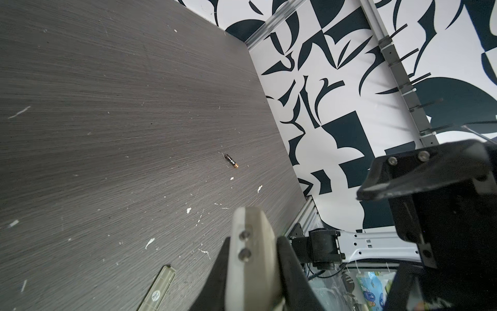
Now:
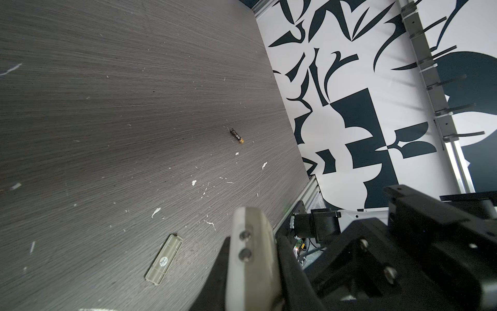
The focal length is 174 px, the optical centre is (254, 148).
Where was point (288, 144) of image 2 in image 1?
[283, 166]
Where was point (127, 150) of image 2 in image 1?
[124, 181]
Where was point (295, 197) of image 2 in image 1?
[292, 220]
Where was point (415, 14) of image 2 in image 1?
[391, 45]
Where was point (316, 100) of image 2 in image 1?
[308, 123]
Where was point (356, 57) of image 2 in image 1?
[343, 83]
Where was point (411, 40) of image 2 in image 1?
[390, 68]
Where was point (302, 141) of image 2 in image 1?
[297, 162]
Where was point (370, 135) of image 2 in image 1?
[362, 155]
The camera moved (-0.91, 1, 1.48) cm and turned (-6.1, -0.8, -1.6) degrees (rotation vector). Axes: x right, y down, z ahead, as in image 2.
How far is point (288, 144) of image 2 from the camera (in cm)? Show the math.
Match in image 1: (283, 166)
Lens distortion: small
With the camera's turn undone = (283, 166) rotated by (6.1, 0.8, 1.6) degrees = (285, 148)
Parallax in y = 148 − 144 = 4 px, too small to triangulate
Estimated depth ≈ 66.9 cm
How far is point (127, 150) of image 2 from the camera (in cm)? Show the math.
Match in image 1: (124, 181)
Lens distortion: small
With the camera's turn undone = (124, 181) rotated by (6.1, 0.8, 1.6) degrees = (129, 158)
Parallax in y = 158 − 150 = 8 px, too small to triangulate
Estimated depth ≈ 24.8 cm
